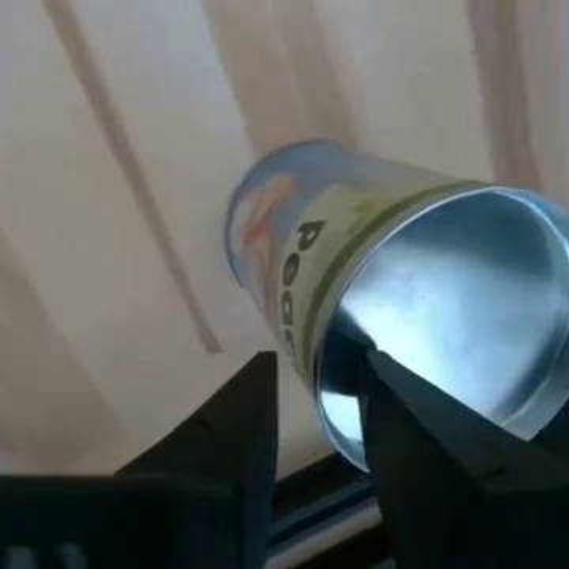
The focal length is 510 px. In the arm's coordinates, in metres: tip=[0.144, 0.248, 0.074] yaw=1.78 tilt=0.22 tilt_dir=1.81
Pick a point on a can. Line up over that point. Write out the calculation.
Can: at (394, 271)
Spot straight below the gripper: (320, 376)
Gap right in the image ≈ 0.016 m
Gap up in the image ≈ 0.022 m
Image right, in the arm's axes = (cos(yaw), sin(yaw)) = (cos(1.78), sin(1.78)) = (-0.208, 0.978)
Image up, in the arm's axes = (-sin(yaw), cos(yaw)) = (-0.978, -0.208)
Move = gap right × image right + gap up × image up = 0.016 × (-0.208, 0.978) + 0.022 × (-0.978, -0.208) = (-0.025, 0.011) m
Target = tip + move = (0.144, 0.248) + (-0.025, 0.011) = (0.119, 0.259) m
Distance to move = √((-0.025)² + 0.011²) = 0.027 m
Lined up before moving (within 0.02 m)? 0.027 ≥ 0.02, so no
